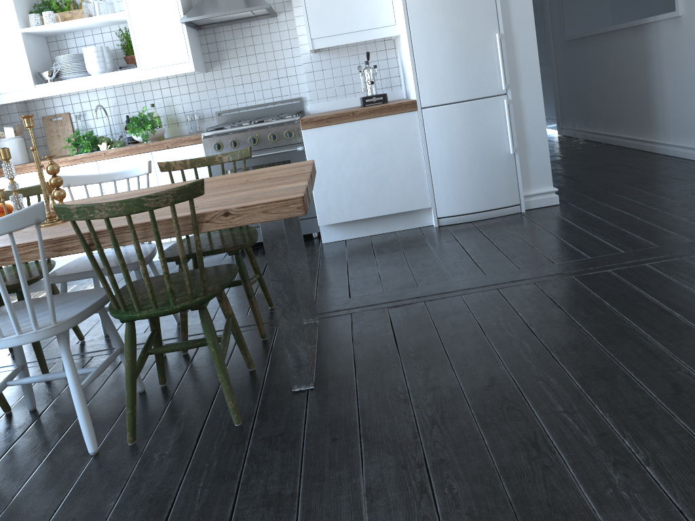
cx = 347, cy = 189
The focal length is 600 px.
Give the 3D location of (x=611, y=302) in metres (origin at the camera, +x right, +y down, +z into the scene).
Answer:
(1.07, 0.46, 2.42)

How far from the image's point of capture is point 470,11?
3.85m

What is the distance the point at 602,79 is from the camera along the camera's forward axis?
20.5ft

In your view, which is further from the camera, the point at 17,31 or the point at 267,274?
the point at 17,31

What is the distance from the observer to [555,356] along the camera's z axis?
207 cm

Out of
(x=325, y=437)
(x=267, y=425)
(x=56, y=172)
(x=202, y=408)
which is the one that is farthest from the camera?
(x=56, y=172)

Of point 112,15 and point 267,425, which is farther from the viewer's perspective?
point 112,15

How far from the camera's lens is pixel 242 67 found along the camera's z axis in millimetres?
4715

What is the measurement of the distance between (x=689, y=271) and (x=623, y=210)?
1.16 metres

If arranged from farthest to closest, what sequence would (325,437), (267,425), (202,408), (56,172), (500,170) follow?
1. (500,170)
2. (56,172)
3. (202,408)
4. (267,425)
5. (325,437)

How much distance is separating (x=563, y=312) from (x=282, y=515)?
141cm

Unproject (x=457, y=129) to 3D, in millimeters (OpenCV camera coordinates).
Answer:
(727, -399, 3965)

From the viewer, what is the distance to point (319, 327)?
8.79 feet

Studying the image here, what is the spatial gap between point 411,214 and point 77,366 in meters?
2.30

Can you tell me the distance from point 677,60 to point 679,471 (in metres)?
4.26

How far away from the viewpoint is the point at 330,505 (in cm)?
152

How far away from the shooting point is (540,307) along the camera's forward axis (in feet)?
8.18

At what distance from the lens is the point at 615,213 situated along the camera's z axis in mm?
3689

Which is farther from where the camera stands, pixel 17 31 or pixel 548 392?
pixel 17 31

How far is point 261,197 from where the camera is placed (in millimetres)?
2004

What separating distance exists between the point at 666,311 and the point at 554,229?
1318mm

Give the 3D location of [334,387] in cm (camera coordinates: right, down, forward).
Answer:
(-4, 70, 212)

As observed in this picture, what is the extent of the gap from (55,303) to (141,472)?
714mm
